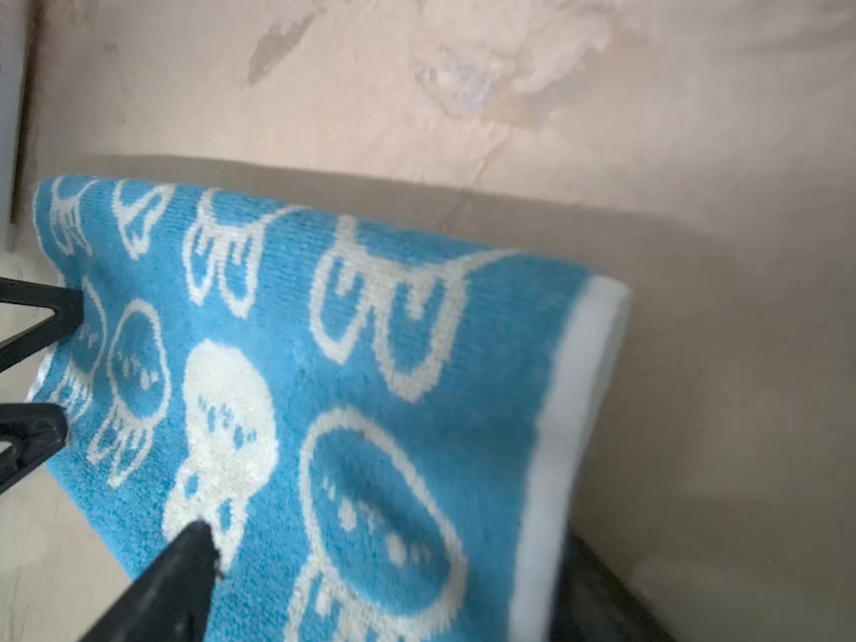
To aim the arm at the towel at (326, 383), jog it 0.010 metres to the left and 0.020 metres up.
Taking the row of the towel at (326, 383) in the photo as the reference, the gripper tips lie below it.
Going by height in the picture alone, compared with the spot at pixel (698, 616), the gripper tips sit higher.
